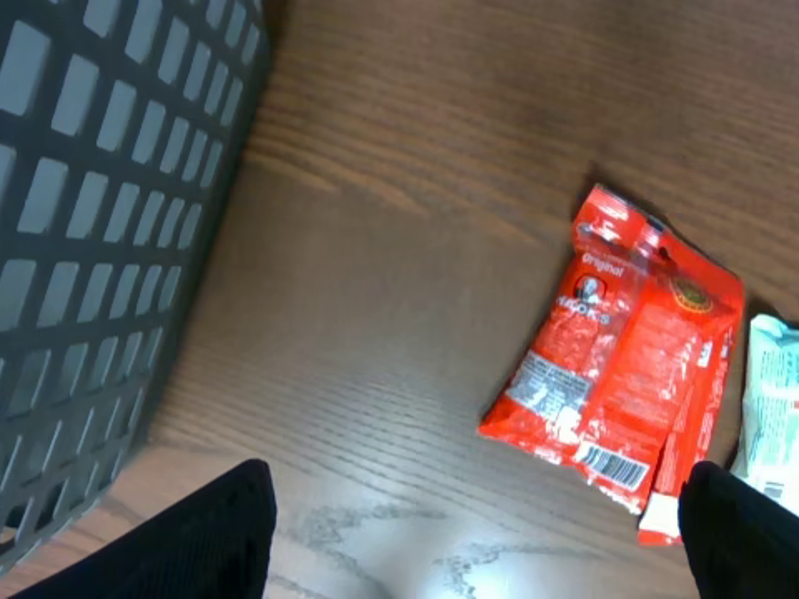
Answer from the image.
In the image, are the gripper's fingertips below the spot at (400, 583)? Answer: No.
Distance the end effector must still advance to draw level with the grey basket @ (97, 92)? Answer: 131mm or so.
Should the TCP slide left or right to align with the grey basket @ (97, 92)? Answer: I'm going with left.
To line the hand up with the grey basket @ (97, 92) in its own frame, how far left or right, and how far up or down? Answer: Move 133mm to the left and 55mm up.
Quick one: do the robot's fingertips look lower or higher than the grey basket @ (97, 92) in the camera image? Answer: In the camera image, the robot's fingertips appear lower than the grey basket @ (97, 92).
